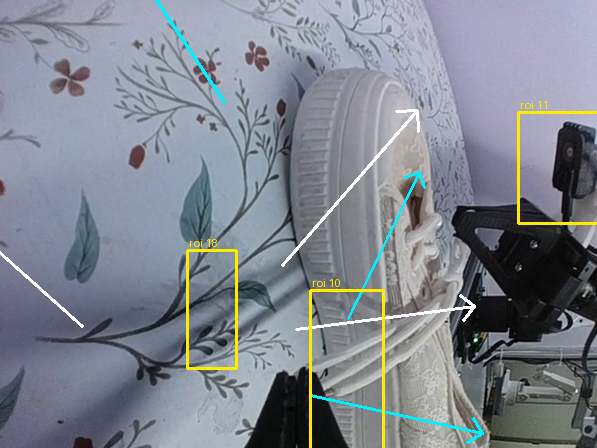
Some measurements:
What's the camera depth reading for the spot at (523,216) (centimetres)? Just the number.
20.0
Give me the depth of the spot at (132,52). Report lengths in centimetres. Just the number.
9.7
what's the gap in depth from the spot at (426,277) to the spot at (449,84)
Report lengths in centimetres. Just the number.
37.6
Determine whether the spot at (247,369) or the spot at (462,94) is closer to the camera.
spot at (247,369)
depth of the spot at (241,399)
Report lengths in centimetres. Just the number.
12.4
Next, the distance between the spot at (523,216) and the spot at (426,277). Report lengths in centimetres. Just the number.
11.3
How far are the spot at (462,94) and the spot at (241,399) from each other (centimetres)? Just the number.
65.7
